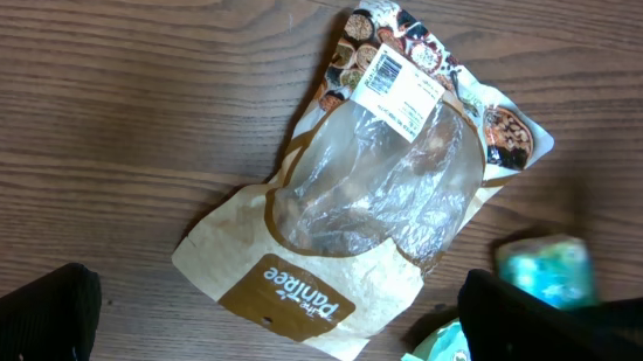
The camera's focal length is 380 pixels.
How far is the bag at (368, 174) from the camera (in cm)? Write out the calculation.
Real size ~ 21.2 cm
Edge pixels: (245, 317), (463, 67)
Size in pixels = sqrt((463 - 245)**2 + (317 - 67)**2) = 332 px
Depth = focal length * real size / size in pixels = 380 * 21.2 / 332 = 24.3 cm
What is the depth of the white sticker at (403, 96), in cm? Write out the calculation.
Real size ~ 4.4 cm
Edge pixels: (366, 70), (428, 114)
Size in pixels = sqrt((428 - 366)**2 + (114 - 70)**2) = 76 px
Depth = focal length * real size / size in pixels = 380 * 4.4 / 76 = 22.0 cm
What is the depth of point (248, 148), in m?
0.262
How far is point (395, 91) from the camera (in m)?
0.216
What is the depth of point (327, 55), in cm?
26.2
